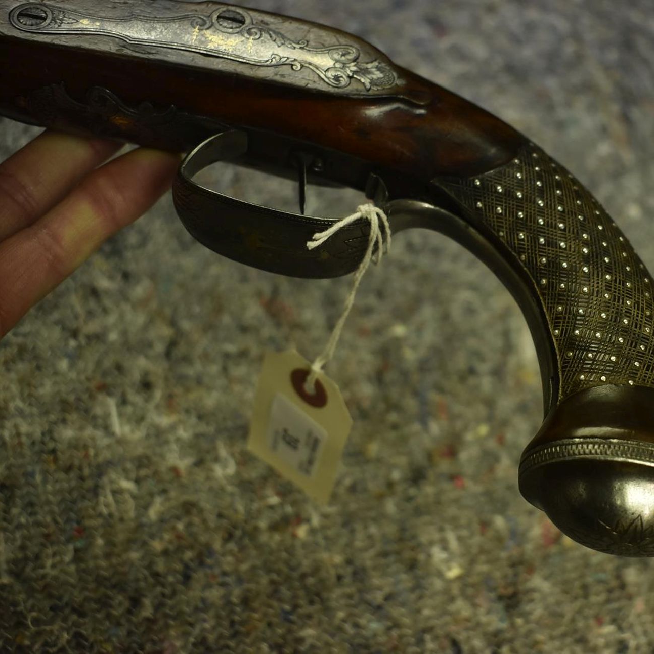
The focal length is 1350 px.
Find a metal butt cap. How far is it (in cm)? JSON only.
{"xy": [628, 472], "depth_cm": 31.4}
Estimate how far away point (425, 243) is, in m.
0.487
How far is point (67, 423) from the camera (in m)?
0.426
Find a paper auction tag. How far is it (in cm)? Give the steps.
Pixel: (299, 424)
Edge pixels: (277, 352), (322, 503)
Size in the image = √((322 - 277)² + (503 - 352)²) = 158 px
True size ≈ 4.7 cm
Distance from the camera = focal length · true size / size in the image = 1350 · 4.7 / 158 = 40.2 cm
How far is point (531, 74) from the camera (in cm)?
52.3
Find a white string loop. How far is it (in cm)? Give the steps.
Pixel: (371, 257)
Edge pixels: (312, 390), (373, 204)
Size in the image = √((373 - 312)² + (390 - 204)²) = 196 px
True size ≈ 5.3 cm
Distance from the camera = focal length · true size / size in the image = 1350 · 5.3 / 196 = 36.5 cm
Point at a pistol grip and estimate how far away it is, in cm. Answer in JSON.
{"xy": [601, 369], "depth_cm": 33.6}
